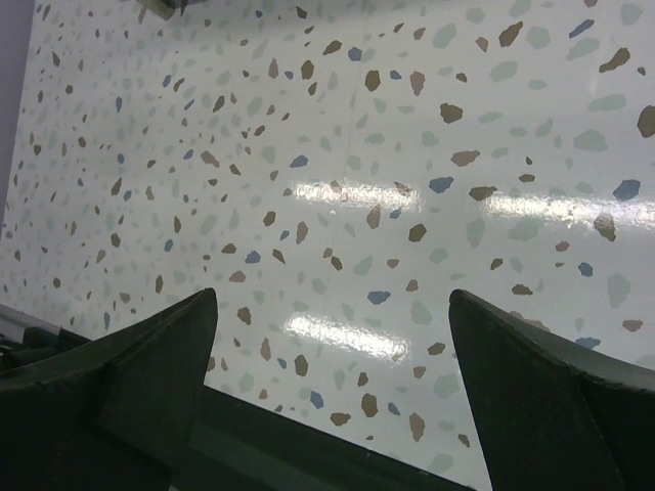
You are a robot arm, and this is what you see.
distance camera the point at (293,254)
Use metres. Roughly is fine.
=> 0.37 metres
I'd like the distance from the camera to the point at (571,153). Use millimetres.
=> 272 millimetres
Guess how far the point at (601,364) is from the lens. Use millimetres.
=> 78 millimetres
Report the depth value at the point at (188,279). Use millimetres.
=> 430 millimetres
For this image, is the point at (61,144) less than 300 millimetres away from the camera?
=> No
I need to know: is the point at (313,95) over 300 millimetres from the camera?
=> Yes
